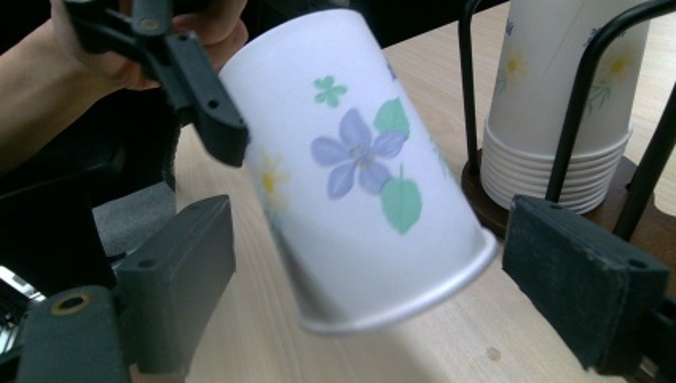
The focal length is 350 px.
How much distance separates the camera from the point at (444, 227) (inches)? 3.0 inches
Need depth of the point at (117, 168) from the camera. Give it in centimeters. 32.3 centimeters
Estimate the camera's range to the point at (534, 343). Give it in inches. 6.5 inches
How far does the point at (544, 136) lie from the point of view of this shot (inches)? 6.8 inches
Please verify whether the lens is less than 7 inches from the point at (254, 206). no
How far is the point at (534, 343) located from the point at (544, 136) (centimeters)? 10.2 centimeters
